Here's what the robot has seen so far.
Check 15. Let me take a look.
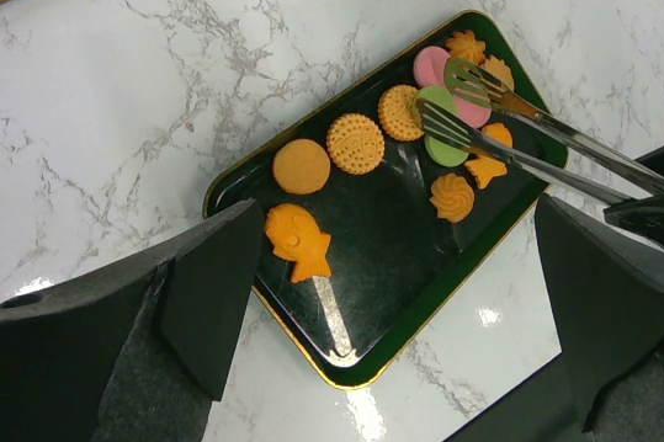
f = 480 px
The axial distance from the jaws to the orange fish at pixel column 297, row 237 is 0.087 metres.
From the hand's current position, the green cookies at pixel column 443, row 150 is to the right.
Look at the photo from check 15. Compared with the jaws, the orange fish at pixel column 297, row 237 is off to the left.
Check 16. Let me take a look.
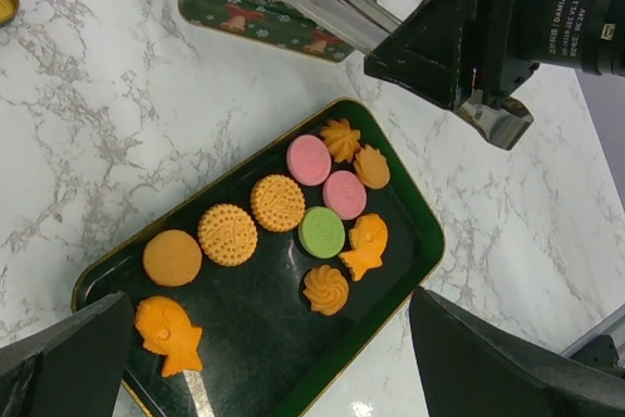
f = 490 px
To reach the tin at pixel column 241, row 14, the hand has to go left.
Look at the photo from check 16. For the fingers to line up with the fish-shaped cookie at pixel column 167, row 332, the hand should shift 0.071 metres left.
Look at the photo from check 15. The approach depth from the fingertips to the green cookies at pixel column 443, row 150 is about 0.186 metres.
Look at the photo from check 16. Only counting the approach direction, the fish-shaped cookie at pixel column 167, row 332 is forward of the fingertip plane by 0.087 metres.
